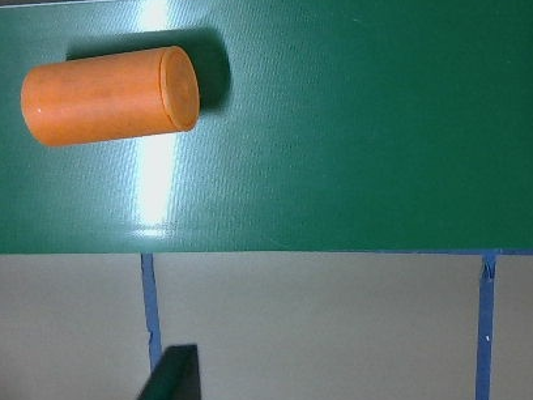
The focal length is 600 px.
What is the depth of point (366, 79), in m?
0.327
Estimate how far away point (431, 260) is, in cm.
41.5
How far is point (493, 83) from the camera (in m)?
0.320
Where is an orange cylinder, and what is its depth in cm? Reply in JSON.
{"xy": [140, 93], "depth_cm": 30.8}
